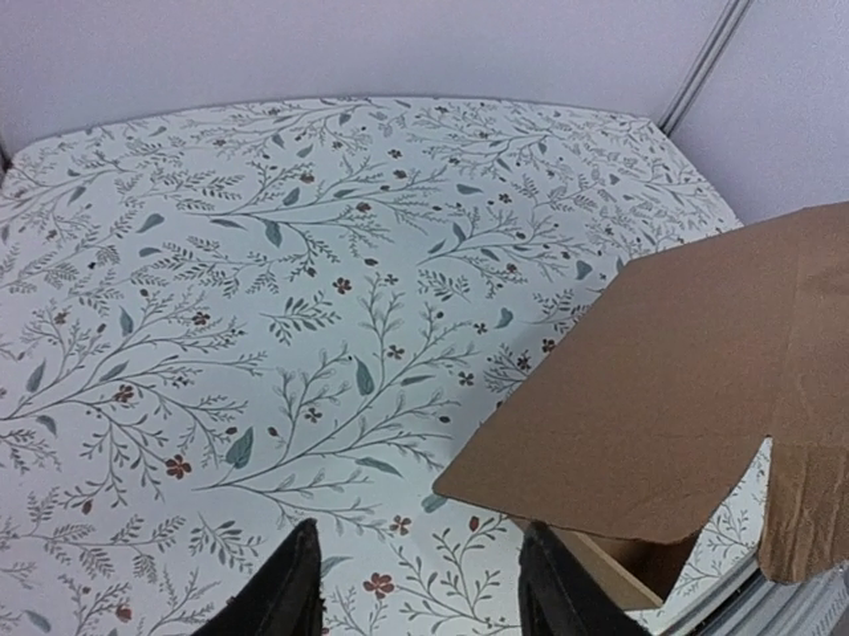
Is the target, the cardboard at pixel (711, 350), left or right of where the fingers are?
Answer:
right
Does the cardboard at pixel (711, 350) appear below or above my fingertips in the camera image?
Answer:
above
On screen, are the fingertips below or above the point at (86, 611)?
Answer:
above
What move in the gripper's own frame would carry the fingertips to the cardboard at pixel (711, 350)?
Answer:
161 mm to the right, then 23 mm down, then 125 mm forward
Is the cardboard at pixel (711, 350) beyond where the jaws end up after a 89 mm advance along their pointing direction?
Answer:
yes
